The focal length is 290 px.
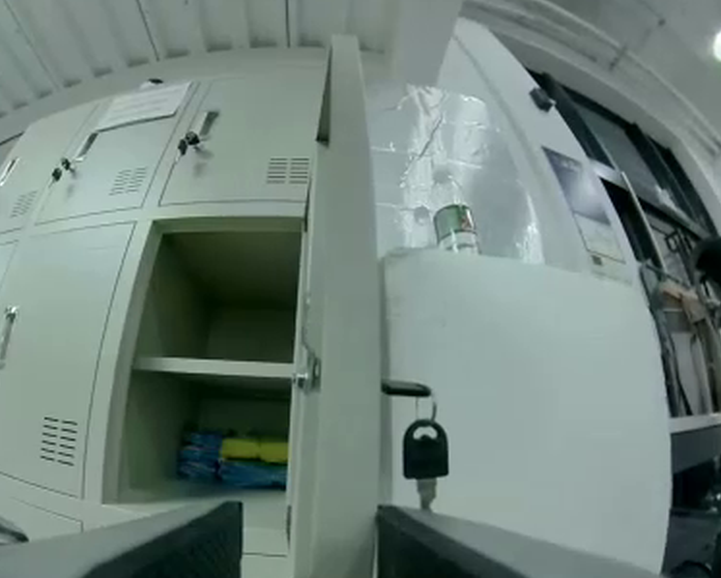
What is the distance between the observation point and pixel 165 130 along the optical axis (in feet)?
1.681

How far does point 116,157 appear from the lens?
46.6cm

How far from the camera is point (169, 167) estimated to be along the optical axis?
1.514 ft

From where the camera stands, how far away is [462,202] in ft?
1.612

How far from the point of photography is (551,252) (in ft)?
3.831

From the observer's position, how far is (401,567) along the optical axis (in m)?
0.068

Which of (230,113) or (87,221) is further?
(230,113)

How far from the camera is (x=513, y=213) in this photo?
0.636m

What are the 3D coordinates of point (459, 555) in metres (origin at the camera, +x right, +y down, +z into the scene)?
(0.028, 0.064, 0.053)

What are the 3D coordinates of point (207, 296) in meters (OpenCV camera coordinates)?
(-0.385, 0.008, 0.681)

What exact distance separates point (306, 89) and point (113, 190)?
461 millimetres

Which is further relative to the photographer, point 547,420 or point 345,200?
point 547,420

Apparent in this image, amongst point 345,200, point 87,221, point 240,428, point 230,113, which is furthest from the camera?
point 240,428

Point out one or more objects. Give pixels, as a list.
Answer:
- key (424,445)

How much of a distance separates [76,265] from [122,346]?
186mm

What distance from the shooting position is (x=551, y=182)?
1417 mm

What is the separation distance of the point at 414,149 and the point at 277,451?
0.700 m

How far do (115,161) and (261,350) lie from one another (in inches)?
21.76
